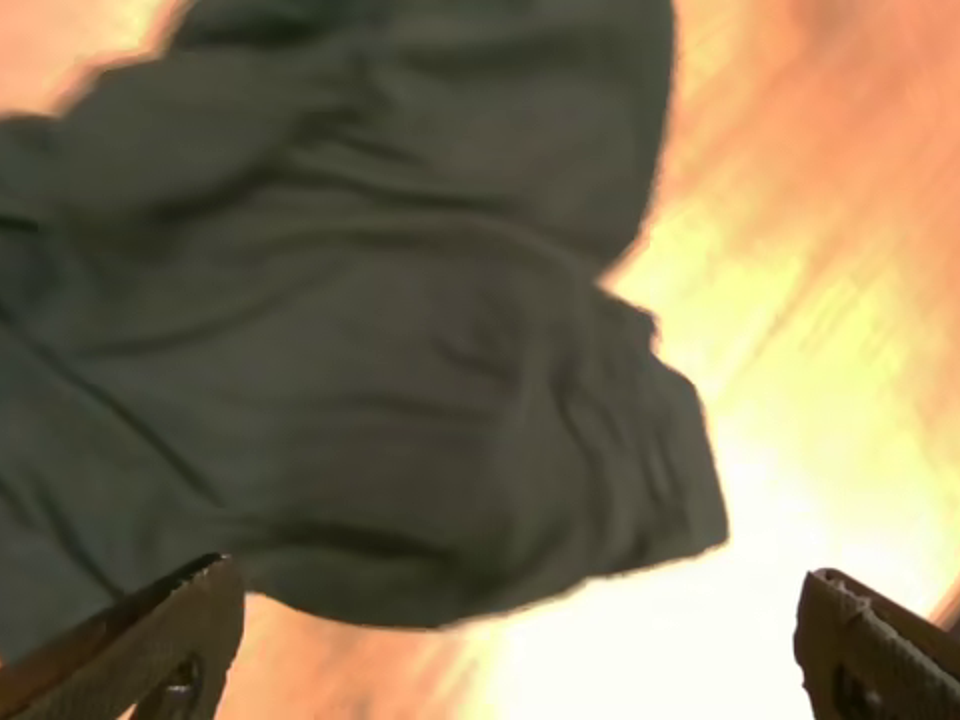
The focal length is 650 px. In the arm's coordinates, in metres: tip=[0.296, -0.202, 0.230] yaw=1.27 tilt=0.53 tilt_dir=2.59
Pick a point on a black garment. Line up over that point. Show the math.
Black garment: pixel (263, 347)
Where the gripper would land: (454, 454)
Offset right in the image ≈ -0.094 m
Offset up in the image ≈ 0.053 m
Image right, in the arm's axes = (cos(yaw), sin(yaw)) = (cos(1.27), sin(1.27)) = (0.296, 0.955)
Image up, in the arm's axes = (-sin(yaw), cos(yaw)) = (-0.955, 0.296)
Move = offset right × image right + offset up × image up = -0.094 × (0.296, 0.955) + 0.053 × (-0.955, 0.296) = (-0.078, -0.074) m
New position = tip + move = (0.296, -0.202) + (-0.078, -0.074) = (0.218, -0.276) m
Distance to move = √((-0.078)² + (-0.074)²) = 0.108 m
Lined up before moving (within 0.02 m)? 0.108 ≥ 0.02, so no
